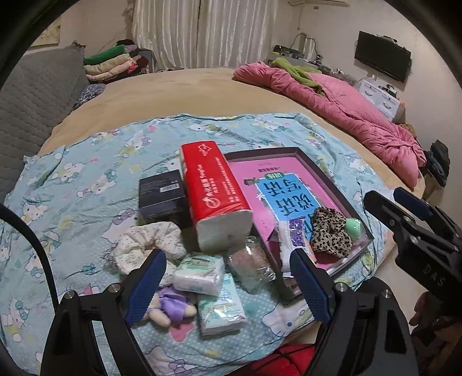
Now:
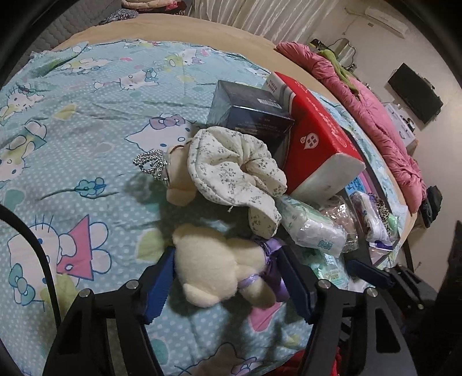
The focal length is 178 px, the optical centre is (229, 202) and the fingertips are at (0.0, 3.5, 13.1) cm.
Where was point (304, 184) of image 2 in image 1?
[200, 242]
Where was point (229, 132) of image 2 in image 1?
[133, 232]
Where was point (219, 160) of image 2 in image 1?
[128, 250]
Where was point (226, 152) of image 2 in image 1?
[131, 245]
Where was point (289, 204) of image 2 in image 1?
[182, 262]
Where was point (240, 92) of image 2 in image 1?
[150, 188]
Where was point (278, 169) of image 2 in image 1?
[170, 242]
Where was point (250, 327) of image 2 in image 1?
[171, 338]
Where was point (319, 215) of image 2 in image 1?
[197, 267]
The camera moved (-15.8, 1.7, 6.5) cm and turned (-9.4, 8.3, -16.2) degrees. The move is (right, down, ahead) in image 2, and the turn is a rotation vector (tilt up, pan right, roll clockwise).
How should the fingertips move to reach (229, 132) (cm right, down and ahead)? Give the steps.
In image 1: (133, 232)
Lens distortion: too large to triangulate
Depth ≈ 12.5 cm
Right of the camera ≈ 0.0 cm
Down from the camera ≈ -5.2 cm
From the fingertips = (right, down, depth) - fingertips = (0.0, -5.2, 12.5) - (0.0, 3.5, 13.1) = (0.0, -8.7, -0.6) cm
Would closing now pinch that exact spot? no
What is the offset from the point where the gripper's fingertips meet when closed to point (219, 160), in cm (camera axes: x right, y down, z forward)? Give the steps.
In image 1: (128, 250)
Lens distortion: too large to triangulate
Depth ≈ 11.4 cm
Right of the camera = (x - centre x) * depth / focal length = (219 - 229) * 11.4 / 178 = -0.6 cm
Down from the camera = (y - centre y) * depth / focal length = (160 - 202) * 11.4 / 178 = -2.7 cm
From the fingertips = (right, down, depth) - fingertips = (-0.6, -2.7, 11.4) - (0.0, 3.5, 13.1) = (-0.6, -6.2, -1.7) cm
Would closing now pinch that exact spot? no
